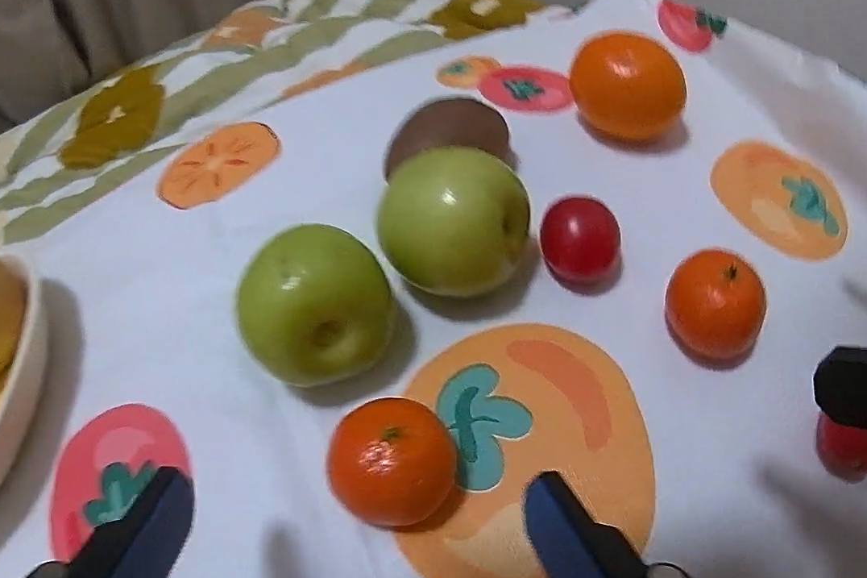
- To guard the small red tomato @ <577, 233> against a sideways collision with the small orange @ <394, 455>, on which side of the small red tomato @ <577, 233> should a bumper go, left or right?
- Left
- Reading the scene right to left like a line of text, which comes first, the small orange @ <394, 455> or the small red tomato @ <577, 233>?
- The small red tomato
